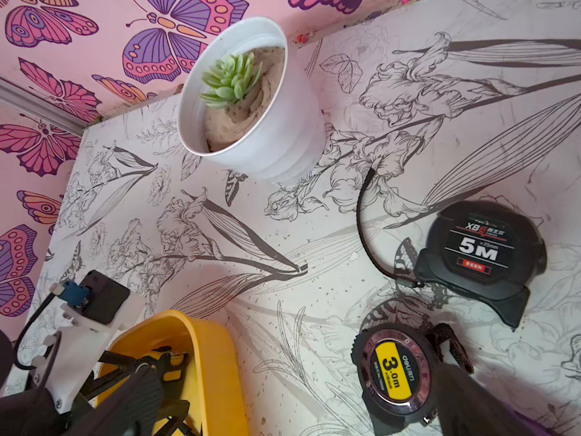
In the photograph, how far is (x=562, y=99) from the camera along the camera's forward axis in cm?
22.0

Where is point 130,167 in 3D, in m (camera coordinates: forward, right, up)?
(0.551, -0.297, 0.087)

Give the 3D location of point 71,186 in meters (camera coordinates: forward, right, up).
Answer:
(0.669, -0.492, 0.067)

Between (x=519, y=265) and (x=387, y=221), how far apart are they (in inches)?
4.27

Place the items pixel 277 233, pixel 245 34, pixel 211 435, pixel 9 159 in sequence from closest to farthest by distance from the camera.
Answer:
pixel 211 435
pixel 245 34
pixel 277 233
pixel 9 159

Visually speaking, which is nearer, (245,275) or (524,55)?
(524,55)

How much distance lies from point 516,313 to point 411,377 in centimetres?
7.6

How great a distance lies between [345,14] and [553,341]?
0.388 m

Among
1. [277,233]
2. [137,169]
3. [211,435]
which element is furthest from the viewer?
[137,169]

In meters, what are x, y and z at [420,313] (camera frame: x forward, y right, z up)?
(0.237, 0.107, -0.073)

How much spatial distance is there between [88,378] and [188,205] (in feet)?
0.789

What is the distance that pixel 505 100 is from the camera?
0.794ft

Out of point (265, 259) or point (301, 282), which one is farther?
point (265, 259)

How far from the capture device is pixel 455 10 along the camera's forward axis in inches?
11.25

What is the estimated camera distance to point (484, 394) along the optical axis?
0.079 meters

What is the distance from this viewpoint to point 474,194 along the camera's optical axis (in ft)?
0.779

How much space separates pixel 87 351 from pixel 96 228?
0.397m

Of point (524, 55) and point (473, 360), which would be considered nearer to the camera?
point (473, 360)

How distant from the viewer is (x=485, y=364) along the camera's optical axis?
0.207m

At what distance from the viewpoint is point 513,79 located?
0.242 metres

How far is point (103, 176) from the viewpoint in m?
0.602

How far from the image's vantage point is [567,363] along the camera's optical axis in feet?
0.606

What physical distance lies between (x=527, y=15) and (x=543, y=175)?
0.456 feet
